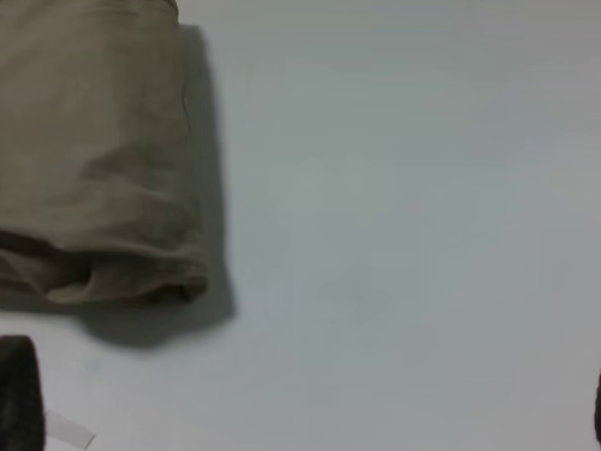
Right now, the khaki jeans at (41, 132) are 0.305 metres from the gripper tips.
